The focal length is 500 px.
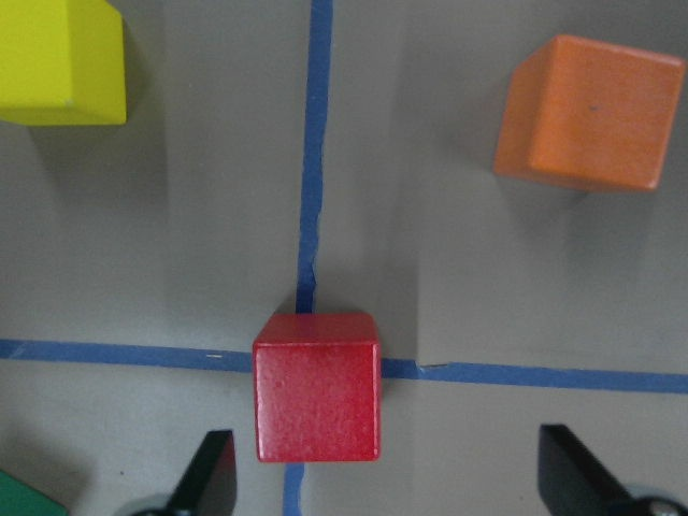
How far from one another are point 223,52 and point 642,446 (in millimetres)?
275

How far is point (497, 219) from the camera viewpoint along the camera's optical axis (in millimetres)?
234

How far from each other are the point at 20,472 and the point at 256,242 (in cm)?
16.7

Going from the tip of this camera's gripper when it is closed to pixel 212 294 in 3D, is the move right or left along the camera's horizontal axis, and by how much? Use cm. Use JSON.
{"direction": "left", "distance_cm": 7.5}

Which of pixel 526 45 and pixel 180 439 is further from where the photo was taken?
pixel 180 439

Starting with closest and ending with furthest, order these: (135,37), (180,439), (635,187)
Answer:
(635,187)
(135,37)
(180,439)

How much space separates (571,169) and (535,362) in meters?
0.10

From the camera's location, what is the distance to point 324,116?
22.7 cm

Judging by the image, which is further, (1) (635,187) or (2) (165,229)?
(2) (165,229)

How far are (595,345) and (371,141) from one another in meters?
0.14

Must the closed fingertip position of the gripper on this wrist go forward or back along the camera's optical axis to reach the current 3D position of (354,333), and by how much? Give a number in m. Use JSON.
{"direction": "forward", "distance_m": 0.041}

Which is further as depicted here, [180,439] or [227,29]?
[180,439]

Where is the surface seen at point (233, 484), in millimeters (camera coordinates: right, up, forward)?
(-33, -66, 146)

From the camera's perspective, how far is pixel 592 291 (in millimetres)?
238

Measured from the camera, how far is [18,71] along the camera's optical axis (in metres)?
0.18

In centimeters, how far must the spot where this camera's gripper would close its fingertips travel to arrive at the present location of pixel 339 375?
3.6

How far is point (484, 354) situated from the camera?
0.791 feet

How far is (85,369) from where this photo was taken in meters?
0.24

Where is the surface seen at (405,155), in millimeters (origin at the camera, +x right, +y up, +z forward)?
(27, 47, 230)

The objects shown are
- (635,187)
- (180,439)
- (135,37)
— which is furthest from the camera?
(180,439)

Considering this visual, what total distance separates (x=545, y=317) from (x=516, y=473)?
80 mm

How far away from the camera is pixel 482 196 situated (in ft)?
0.76

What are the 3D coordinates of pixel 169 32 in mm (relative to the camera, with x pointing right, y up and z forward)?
(-79, 100, 222)

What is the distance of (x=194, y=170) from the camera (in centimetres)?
23.0

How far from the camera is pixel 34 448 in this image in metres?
0.25

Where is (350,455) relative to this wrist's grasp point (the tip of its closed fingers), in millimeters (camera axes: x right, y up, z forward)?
(-10, -19, 33)

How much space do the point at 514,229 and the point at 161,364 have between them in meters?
0.18
